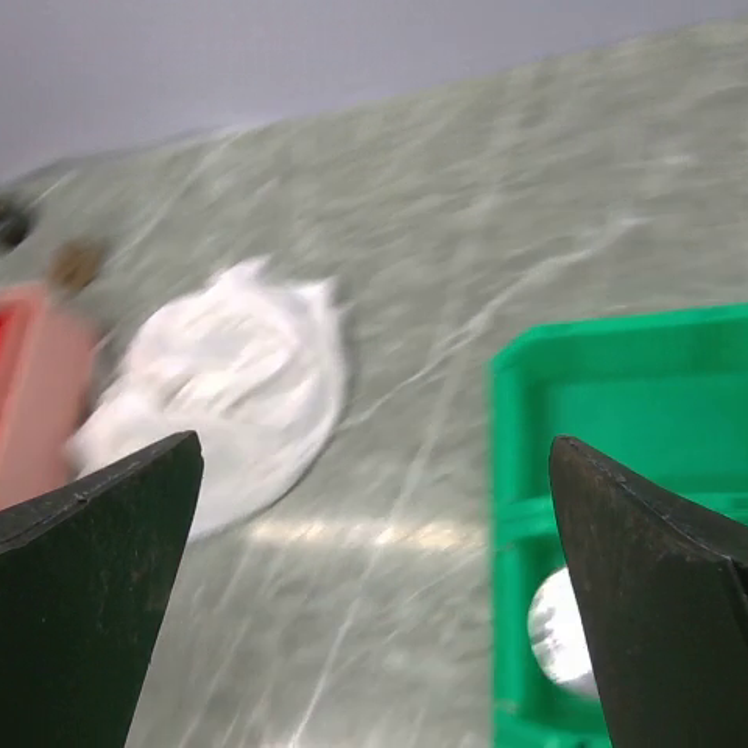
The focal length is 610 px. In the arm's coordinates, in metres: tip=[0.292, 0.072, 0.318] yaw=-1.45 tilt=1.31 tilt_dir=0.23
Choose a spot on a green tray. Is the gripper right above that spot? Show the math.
Green tray: pixel (716, 401)
Spot straight below the gripper: (559, 570)
Gap right in the image ≈ 0.114 m
Gap up in the image ≈ 0.105 m
Image right, in the arm's axes = (cos(yaw), sin(yaw)) = (cos(-1.45), sin(-1.45)) = (0.121, -0.993)
Image up, in the arm's axes = (-sin(yaw), cos(yaw)) = (0.993, 0.121)
Move = gap right × image right + gap up × image up = 0.114 × (0.121, -0.993) + 0.105 × (0.993, 0.121) = (0.118, -0.100) m
New position = tip + move = (0.292, 0.072) + (0.118, -0.100) = (0.410, -0.028) m
Length of the move = √(0.118² + (-0.100)²) = 0.155 m
Lined up (within 0.02 m)? 0.155 ≥ 0.02, so no
